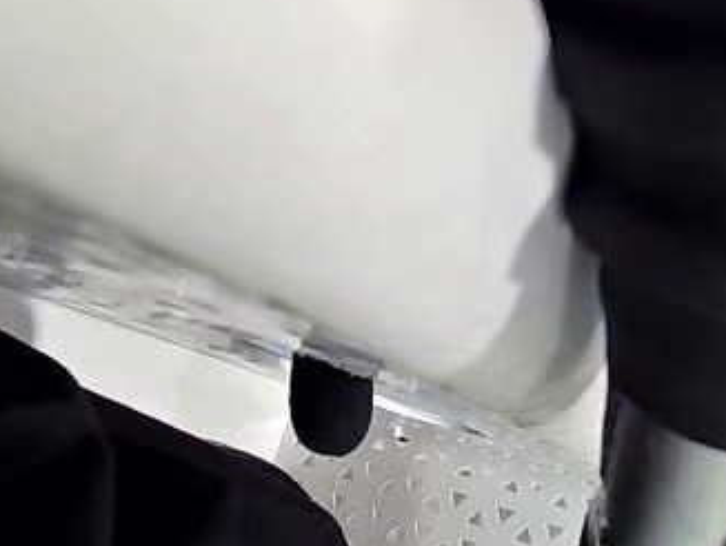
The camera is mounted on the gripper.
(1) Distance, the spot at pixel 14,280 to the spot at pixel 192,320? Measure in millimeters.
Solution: Just about 43 millimeters.
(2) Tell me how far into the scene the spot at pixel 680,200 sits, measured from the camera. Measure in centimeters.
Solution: Roughly 5.2 centimeters from the viewpoint.
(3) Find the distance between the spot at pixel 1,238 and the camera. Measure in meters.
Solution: About 0.076 meters from the camera.
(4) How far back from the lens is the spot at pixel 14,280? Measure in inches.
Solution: The spot at pixel 14,280 sits about 4.9 inches away.
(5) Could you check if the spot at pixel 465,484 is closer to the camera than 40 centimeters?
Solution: yes
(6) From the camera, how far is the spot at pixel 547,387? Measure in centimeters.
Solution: That's 7.9 centimeters.
